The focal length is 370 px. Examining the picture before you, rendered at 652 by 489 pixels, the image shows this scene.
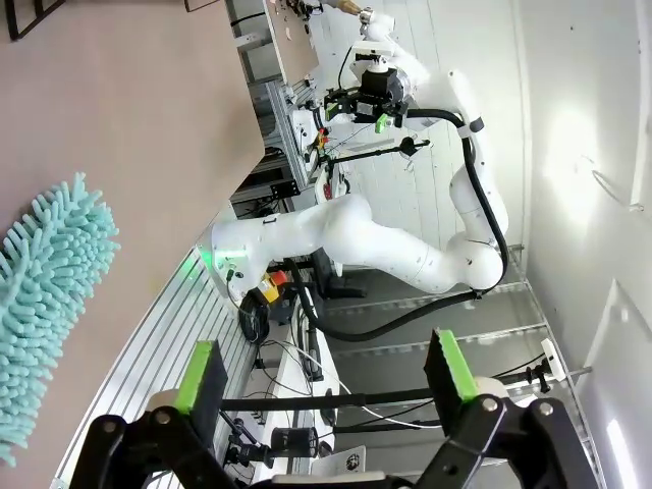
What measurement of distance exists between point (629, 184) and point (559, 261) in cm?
135.6

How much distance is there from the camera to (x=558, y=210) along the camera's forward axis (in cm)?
280.0

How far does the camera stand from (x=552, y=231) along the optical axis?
9.802ft

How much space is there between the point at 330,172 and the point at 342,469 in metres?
1.809

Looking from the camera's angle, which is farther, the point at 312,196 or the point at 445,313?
the point at 445,313

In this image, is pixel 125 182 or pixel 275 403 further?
pixel 275 403

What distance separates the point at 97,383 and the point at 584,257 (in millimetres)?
3056

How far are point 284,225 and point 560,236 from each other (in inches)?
114.28

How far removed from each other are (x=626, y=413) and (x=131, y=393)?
2.806 m

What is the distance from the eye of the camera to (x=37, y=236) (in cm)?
23.9

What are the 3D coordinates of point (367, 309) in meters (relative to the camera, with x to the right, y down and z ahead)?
(0.398, 0.603, 3.716)

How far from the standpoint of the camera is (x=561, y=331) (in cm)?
293.2

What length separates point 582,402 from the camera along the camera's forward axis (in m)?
2.431

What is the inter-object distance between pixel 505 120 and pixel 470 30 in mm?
933

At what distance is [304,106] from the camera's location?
207.2 centimetres

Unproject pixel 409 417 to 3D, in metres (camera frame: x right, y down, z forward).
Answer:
(0.634, 1.311, 2.653)

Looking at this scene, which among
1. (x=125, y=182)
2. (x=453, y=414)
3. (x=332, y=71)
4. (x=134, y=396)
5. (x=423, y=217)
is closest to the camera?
(x=453, y=414)

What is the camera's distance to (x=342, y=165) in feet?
9.578

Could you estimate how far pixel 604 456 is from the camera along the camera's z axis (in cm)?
190.9

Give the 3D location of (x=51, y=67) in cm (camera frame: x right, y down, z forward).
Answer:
(-30.5, -20.1, 28.8)

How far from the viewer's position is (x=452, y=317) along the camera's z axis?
10.992ft

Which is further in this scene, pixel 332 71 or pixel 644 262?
pixel 332 71

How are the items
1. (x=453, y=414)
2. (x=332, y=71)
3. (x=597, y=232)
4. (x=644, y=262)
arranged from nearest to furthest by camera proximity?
(x=453, y=414)
(x=644, y=262)
(x=597, y=232)
(x=332, y=71)
